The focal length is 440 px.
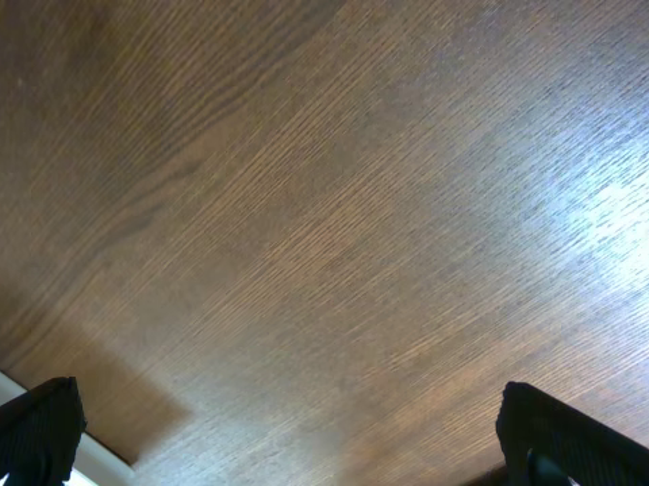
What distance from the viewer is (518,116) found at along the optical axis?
0.241 m

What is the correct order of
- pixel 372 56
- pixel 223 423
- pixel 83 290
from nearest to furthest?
1. pixel 372 56
2. pixel 83 290
3. pixel 223 423

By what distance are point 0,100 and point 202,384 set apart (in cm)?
23.0

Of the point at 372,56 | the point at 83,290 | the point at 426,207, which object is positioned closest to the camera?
the point at 372,56

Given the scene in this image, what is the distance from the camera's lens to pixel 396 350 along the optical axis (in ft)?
0.996

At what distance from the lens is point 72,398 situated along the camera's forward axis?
8.8 cm

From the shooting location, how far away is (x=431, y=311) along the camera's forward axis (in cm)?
29.0

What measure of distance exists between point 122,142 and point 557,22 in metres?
0.241

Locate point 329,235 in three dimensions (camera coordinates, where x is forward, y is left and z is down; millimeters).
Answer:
(272, -2, -5)

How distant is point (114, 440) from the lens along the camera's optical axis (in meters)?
0.351

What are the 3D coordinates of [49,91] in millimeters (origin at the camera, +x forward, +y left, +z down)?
(241, 161, -89)

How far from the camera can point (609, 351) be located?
0.298 metres

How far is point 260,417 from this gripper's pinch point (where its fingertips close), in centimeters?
26.2

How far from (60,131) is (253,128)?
119 mm

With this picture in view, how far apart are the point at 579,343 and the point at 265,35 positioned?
0.270 metres

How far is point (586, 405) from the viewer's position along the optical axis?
0.316 m

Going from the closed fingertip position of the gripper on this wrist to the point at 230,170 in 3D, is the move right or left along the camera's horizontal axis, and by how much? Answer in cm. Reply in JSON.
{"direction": "left", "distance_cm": 4.8}

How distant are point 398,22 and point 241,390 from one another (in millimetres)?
263

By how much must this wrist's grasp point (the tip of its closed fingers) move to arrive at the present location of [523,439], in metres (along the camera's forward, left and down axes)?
(-0.006, -0.047, 0.004)

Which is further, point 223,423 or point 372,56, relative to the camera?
point 223,423

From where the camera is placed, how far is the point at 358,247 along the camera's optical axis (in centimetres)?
27.5

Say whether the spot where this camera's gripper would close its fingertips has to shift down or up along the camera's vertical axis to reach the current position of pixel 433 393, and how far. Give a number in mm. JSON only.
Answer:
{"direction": "down", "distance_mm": 72}

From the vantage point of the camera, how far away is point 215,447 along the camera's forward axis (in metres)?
0.348

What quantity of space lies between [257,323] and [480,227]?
0.155 m

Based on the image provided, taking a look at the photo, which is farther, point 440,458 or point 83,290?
point 440,458

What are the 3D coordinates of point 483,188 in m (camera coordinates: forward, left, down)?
(0.257, -0.090, -0.031)

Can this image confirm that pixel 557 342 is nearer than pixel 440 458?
Yes
